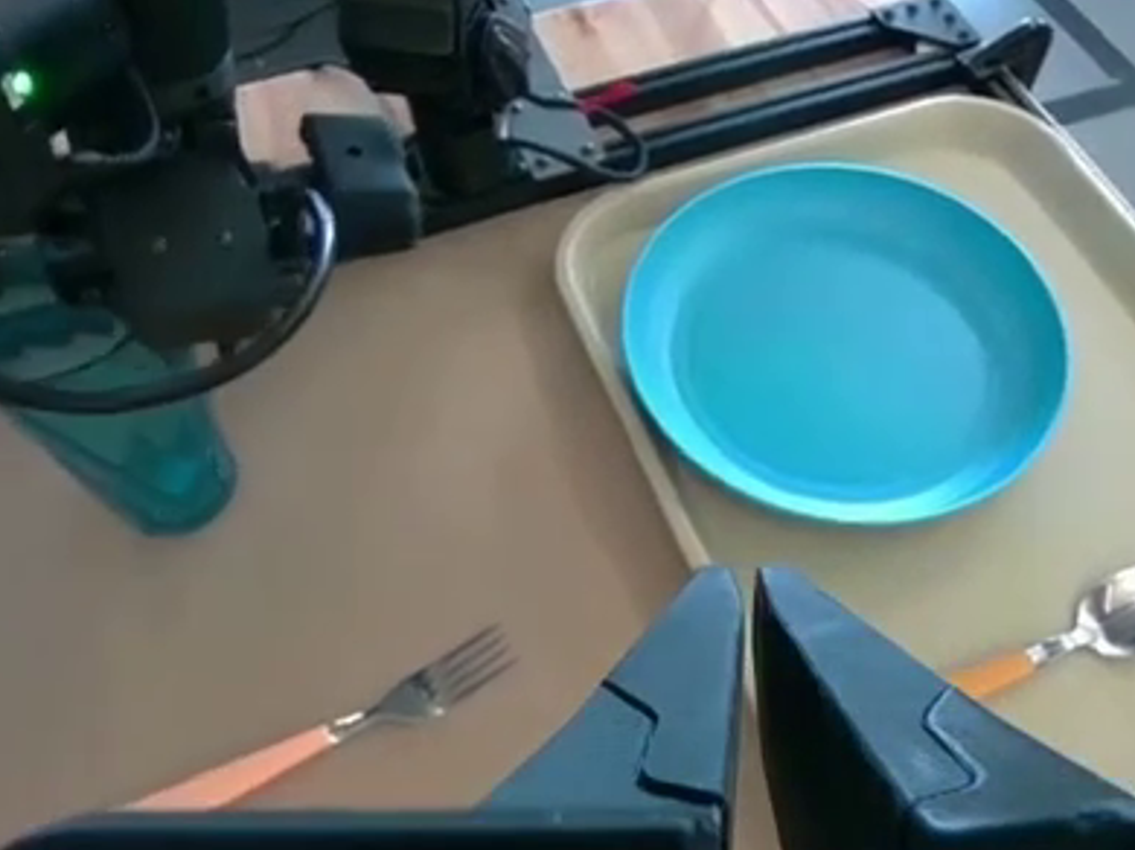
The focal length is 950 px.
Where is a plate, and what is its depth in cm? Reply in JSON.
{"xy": [842, 327], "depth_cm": 56.9}
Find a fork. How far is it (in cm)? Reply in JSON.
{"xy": [467, 668], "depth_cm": 47.4}
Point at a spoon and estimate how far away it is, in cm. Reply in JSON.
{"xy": [1133, 612], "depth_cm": 48.7}
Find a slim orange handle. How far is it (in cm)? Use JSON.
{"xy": [222, 784], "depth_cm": 43.3}
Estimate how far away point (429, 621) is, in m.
0.485
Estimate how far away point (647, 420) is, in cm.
52.6
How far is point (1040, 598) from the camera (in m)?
0.497
